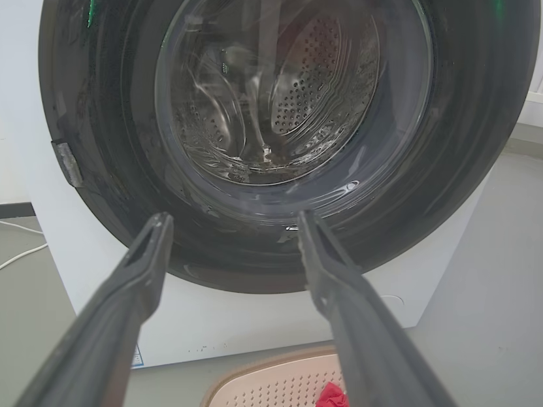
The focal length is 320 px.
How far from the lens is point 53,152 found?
31.8cm

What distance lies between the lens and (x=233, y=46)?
0.354 metres

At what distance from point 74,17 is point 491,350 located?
87.9cm

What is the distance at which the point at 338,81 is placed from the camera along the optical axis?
0.417 metres

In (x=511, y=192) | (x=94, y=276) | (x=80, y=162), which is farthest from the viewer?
(x=511, y=192)

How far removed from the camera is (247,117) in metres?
0.410

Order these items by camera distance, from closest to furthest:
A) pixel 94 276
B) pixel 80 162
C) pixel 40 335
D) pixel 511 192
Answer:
pixel 80 162
pixel 94 276
pixel 40 335
pixel 511 192

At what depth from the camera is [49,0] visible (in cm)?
23.7

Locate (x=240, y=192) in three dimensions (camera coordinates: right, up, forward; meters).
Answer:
(-0.042, 0.015, 0.433)

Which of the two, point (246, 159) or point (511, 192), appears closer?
point (246, 159)

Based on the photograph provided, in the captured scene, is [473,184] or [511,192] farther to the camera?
[511,192]

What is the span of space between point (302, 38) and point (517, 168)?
1450 mm

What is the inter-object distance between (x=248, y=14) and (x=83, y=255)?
356 millimetres

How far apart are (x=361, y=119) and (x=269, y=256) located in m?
0.226

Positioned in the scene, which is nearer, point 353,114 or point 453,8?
point 453,8

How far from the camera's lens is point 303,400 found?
525 mm

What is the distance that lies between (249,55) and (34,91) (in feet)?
0.746

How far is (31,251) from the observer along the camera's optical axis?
85.6 centimetres

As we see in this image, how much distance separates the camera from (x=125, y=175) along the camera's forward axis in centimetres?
33.2

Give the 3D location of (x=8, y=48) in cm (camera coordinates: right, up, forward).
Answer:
(-23.7, 14.1, 26.2)

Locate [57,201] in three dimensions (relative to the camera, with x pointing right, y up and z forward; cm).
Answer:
(-24.8, 0.2, 35.0)

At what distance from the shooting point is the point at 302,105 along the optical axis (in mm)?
428

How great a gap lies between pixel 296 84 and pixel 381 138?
133mm
